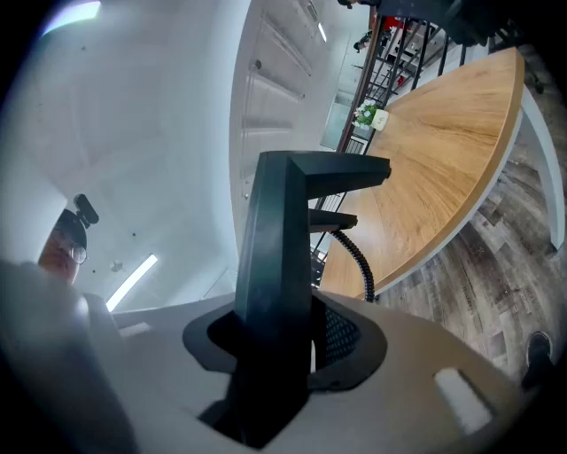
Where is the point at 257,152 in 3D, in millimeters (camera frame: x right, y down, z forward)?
(-750, -2034, 3416)

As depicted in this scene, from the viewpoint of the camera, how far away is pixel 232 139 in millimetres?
1201

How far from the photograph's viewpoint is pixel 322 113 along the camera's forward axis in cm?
383.6

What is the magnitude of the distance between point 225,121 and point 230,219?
1245 mm

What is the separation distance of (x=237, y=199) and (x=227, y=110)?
1097 mm

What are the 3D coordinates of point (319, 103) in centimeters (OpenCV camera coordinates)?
(121.7, -424.8, 363.2)

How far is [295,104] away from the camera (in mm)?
3670

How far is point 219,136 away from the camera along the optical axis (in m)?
1.15

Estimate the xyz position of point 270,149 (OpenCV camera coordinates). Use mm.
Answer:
(-435, -2406, 3908)

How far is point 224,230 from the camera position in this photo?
2106 mm

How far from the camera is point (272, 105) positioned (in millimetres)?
2902

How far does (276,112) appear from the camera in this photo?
3.21 meters

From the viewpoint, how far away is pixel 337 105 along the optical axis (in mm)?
3574

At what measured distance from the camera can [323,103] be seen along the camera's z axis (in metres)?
3.59
